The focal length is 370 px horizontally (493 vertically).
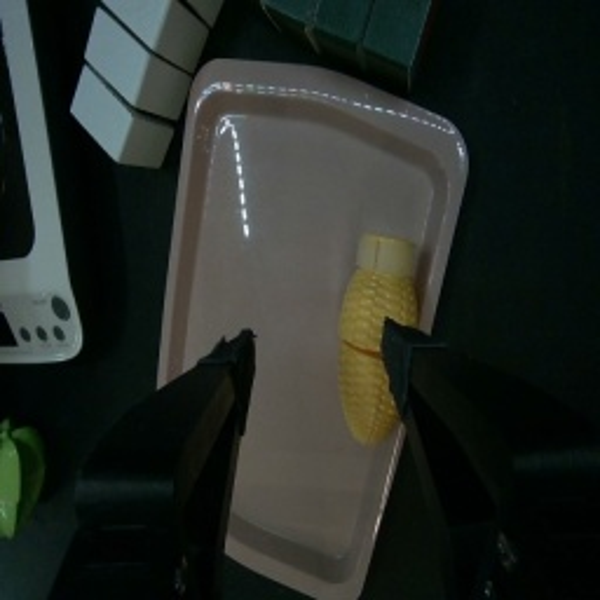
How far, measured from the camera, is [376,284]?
171 millimetres

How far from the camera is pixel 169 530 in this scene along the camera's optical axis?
0.232 feet

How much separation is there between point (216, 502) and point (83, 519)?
42 millimetres

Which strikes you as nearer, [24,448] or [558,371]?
[558,371]

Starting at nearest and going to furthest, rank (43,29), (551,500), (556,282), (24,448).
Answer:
1. (551,500)
2. (556,282)
3. (43,29)
4. (24,448)

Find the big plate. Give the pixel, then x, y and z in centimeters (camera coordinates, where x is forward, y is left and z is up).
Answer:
(280,305), at (21.2, 1.3, -0.3)

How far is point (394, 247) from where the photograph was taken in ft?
0.565

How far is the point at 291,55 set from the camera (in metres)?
0.192

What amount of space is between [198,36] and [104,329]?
158mm

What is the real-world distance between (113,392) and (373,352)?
193 millimetres

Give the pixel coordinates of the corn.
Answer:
(380,329)

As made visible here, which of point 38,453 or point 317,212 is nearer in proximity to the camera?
point 317,212

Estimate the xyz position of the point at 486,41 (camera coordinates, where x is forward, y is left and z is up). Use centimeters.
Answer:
(16.5, -8.4, 8.8)

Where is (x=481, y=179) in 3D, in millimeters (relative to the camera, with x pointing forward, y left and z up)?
(174, -85, 42)

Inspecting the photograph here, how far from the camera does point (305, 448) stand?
219mm

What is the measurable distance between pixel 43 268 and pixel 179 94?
0.370 ft

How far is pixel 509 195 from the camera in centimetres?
17.1

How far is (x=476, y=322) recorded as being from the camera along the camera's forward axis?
18.3 centimetres

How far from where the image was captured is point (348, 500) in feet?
0.703
